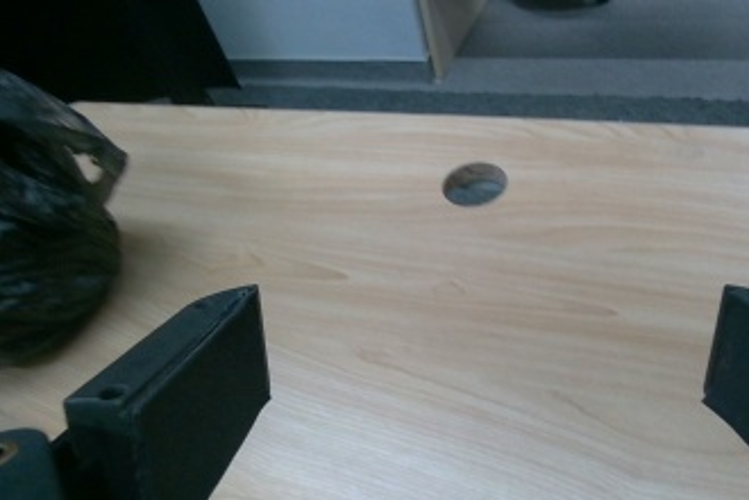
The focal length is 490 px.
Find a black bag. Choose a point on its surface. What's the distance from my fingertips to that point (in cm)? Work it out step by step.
Where the fingertips would meet: pixel (482, 301), depth ~ 11.2 cm
Black bag: pixel (41, 253), depth ~ 31.2 cm
Forward = object depth - fingertip depth = 31.2 - 11.2 = 20.0 cm
Right of the fingertips ~ -26.5 cm
Down from the fingertips ~ -1.9 cm
Distance = sqrt(forward**2 + right**2 + down**2) = sqrt(20.0**2 + (-26.5)**2 + (-1.9)**2) = 33.3 cm
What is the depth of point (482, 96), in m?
1.513
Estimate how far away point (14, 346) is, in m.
0.320
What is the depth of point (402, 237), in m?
0.354
